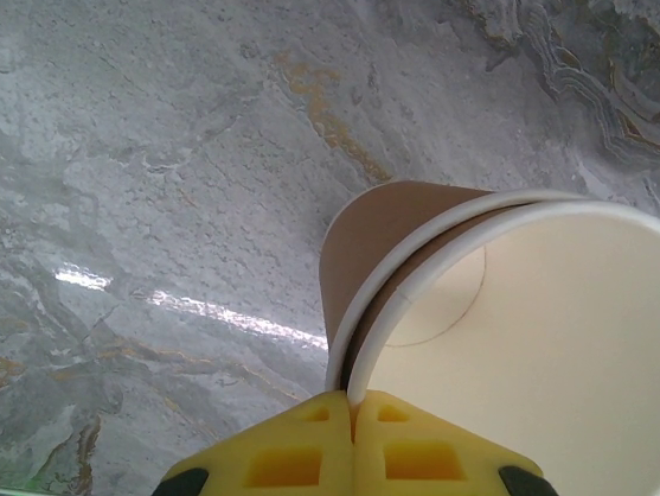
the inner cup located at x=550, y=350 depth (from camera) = 138mm.
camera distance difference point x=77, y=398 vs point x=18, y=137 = 32mm.
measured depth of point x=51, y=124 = 177mm.
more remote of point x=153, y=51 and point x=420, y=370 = Point x=153, y=51.
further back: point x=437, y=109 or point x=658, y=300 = Point x=437, y=109.
